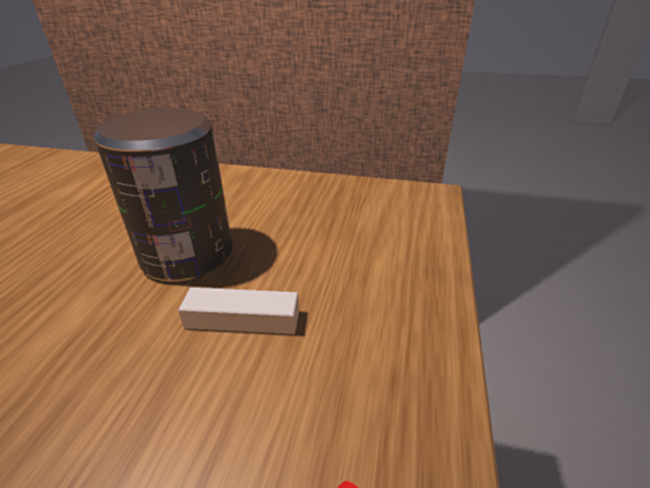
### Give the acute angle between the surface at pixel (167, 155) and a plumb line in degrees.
0 deg

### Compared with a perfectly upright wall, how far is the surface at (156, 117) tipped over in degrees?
90 deg

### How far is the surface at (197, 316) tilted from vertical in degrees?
1 deg

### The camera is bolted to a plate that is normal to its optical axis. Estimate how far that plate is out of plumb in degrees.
35 deg

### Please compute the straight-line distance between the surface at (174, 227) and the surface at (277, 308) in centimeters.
9.1 centimeters

